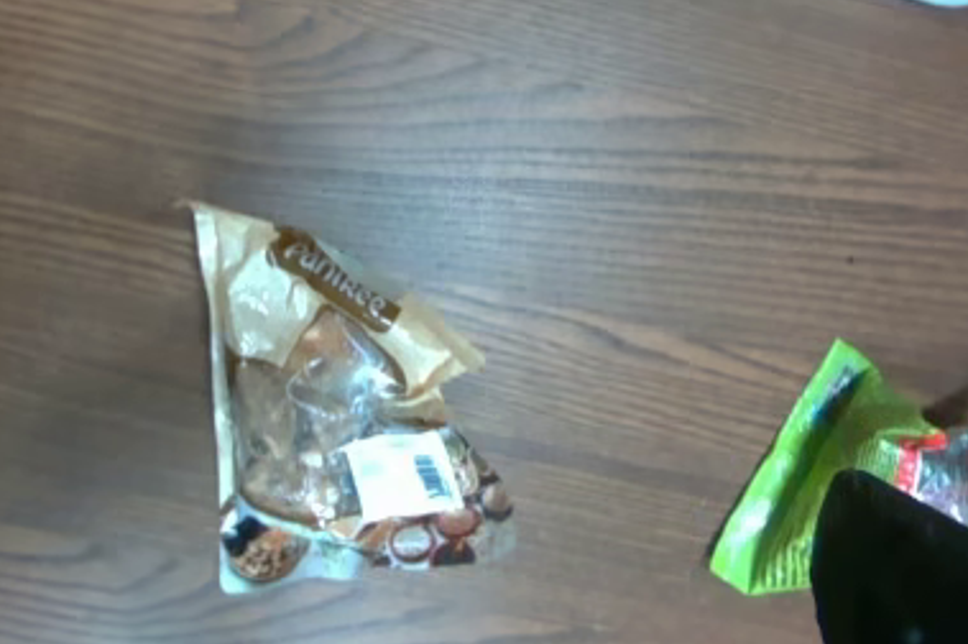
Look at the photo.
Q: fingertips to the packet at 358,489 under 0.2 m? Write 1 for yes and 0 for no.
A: 0
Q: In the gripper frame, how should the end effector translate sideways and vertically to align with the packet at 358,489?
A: 0.004 m left / 0.213 m down
